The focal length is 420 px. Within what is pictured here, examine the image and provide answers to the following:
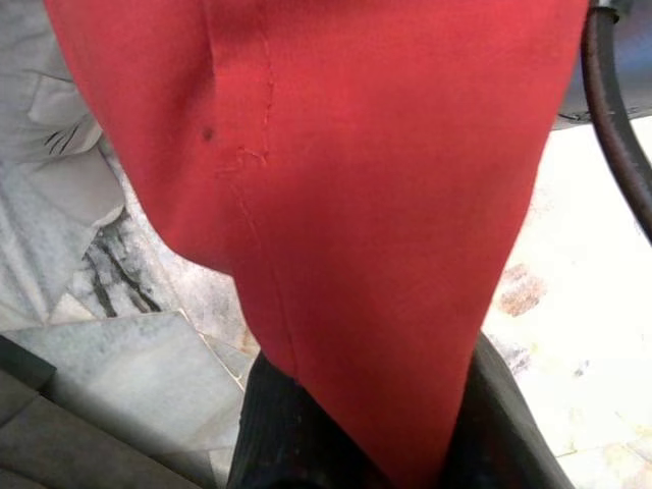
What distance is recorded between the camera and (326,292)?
0.216 ft

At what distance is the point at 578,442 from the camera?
0.770 metres

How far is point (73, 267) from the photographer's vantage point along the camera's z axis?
684 millimetres

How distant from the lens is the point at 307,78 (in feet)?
0.185

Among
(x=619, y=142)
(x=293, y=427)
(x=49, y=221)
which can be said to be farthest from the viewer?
(x=49, y=221)

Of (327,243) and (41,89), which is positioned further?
(41,89)

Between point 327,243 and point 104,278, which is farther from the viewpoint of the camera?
point 104,278

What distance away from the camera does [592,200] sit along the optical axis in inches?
26.06

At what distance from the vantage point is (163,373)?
73.2 centimetres

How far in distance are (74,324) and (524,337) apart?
777 millimetres

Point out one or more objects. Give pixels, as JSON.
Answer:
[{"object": "pillow", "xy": [346, 204]}]

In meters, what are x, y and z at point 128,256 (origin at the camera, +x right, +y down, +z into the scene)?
(-0.325, 0.016, 0.681)

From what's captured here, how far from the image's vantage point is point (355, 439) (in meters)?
0.066

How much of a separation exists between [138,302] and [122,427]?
253 millimetres

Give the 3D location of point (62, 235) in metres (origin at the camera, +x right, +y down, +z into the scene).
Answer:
(-0.429, -0.017, 0.671)

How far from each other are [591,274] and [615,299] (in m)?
0.067

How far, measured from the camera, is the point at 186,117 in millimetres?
60

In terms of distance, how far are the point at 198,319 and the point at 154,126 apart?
68.9 centimetres
